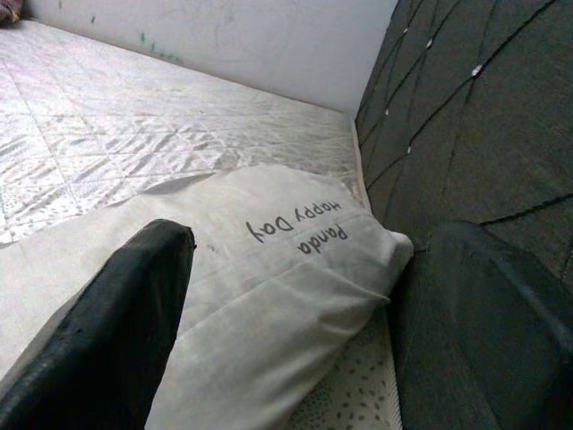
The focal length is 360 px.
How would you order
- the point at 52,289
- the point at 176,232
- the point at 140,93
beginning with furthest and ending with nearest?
the point at 140,93 → the point at 52,289 → the point at 176,232

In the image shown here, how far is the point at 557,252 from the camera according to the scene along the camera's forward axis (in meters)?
0.270

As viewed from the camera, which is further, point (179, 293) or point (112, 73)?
point (112, 73)

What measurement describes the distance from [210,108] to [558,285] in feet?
3.415

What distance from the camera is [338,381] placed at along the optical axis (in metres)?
0.434

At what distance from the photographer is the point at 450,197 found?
0.448 meters

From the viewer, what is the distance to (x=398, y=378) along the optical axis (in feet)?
1.468

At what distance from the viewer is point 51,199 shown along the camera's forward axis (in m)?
0.573

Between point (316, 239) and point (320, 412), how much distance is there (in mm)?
189

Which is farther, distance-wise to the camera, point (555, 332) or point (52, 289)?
point (52, 289)

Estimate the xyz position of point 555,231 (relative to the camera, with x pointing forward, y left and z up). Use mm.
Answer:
(277, -207, -14)

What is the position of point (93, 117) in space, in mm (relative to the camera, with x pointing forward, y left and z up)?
(823, 438, 217)

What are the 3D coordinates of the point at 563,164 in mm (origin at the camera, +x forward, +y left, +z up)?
(288, -221, 39)

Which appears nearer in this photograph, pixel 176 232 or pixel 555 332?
pixel 555 332

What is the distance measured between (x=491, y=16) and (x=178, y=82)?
35.84 inches

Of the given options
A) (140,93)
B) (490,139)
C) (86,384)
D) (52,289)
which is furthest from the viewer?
(140,93)

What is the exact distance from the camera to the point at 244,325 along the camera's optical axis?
0.975ft

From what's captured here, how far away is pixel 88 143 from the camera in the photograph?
72.9 centimetres

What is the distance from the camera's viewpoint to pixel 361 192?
0.836 meters

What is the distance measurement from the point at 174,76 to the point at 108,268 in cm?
123.2

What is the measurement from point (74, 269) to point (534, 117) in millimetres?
428

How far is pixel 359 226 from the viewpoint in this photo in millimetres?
471

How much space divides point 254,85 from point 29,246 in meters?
1.078
